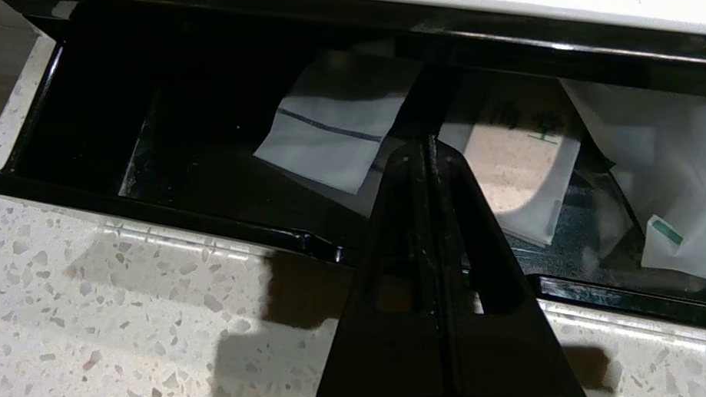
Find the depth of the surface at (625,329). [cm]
13.7
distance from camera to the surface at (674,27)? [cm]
8.8
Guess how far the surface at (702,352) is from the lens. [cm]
13.2
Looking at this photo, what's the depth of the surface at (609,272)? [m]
0.133
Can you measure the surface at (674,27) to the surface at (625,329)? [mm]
86
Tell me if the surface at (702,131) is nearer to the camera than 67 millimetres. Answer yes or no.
no
